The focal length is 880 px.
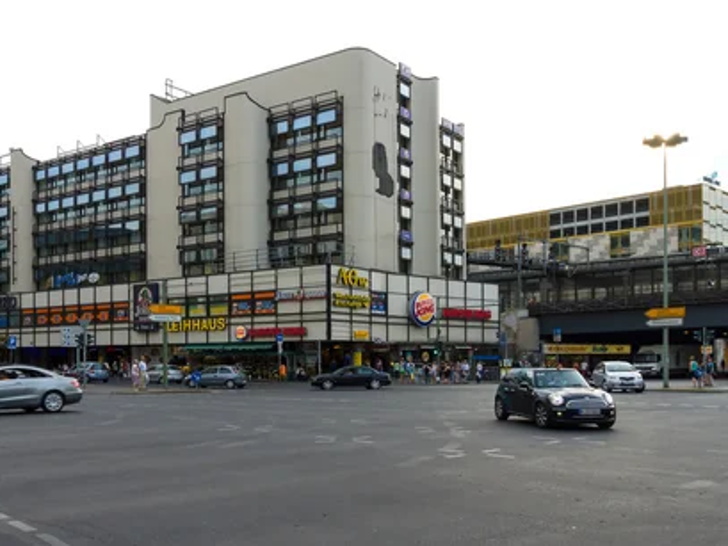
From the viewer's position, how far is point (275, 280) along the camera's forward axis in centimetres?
6174

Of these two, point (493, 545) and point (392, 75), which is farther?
point (392, 75)

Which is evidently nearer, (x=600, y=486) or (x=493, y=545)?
(x=493, y=545)

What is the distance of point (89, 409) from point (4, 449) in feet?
40.6

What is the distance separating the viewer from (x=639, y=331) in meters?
78.7

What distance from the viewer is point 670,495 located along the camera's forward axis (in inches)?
424

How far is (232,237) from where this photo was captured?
224 ft

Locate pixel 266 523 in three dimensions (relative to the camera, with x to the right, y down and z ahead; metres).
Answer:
(-1.00, 2.57, 8.95)

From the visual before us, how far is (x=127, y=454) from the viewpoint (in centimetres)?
1504

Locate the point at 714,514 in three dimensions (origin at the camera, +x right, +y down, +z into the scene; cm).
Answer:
(371, 256, 949)

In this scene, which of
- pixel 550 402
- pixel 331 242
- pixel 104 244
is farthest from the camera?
pixel 104 244

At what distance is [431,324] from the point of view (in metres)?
67.3

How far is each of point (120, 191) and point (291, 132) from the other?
1912 centimetres

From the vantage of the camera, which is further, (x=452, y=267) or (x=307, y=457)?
(x=452, y=267)

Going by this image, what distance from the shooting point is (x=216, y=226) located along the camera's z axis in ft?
230

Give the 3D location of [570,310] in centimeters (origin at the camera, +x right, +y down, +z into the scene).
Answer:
(1829, 331, 7890)

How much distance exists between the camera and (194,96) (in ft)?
242

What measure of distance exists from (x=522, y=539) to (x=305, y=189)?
59.3m

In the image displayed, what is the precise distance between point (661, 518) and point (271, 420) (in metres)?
15.3

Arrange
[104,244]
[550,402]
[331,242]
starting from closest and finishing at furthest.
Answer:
1. [550,402]
2. [331,242]
3. [104,244]

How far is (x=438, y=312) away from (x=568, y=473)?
55.5m

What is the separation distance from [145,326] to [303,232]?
14.8 m

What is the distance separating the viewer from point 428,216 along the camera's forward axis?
7064cm
